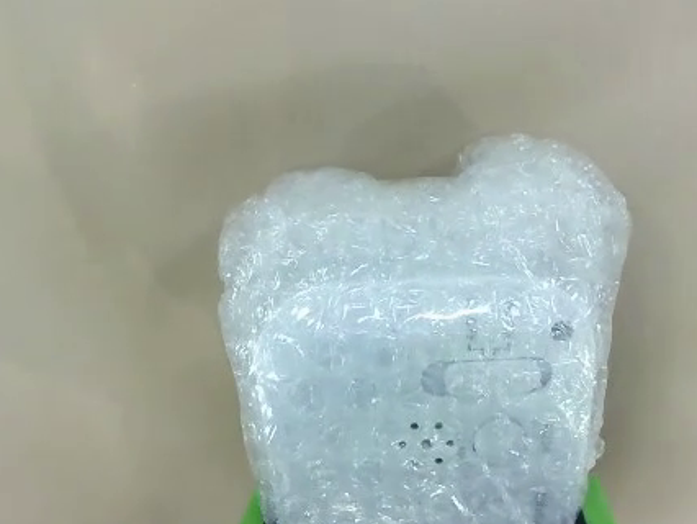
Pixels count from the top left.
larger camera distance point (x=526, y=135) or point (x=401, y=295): point (x=526, y=135)
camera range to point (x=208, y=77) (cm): 15
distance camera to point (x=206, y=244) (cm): 16
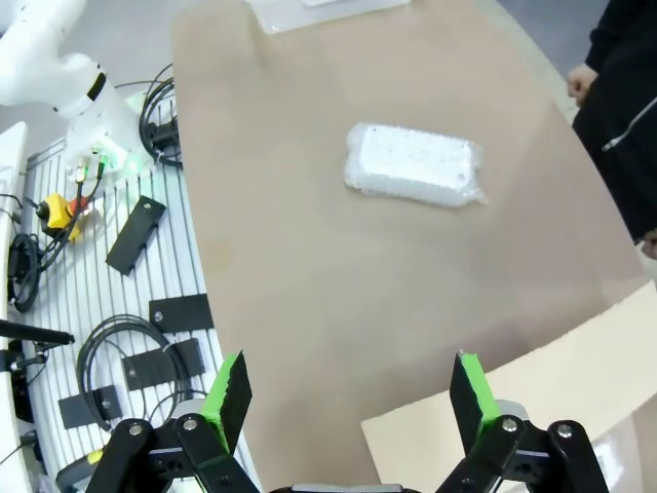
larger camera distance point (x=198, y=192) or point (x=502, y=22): point (x=502, y=22)
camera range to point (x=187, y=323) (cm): 58
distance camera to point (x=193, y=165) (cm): 51
